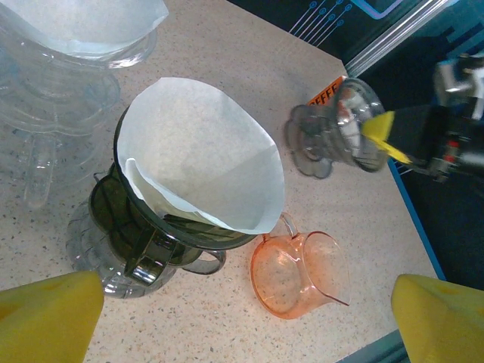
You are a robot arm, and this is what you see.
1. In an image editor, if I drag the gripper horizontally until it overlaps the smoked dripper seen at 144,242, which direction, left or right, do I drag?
left
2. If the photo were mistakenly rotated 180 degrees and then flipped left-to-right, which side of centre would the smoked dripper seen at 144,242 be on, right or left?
left
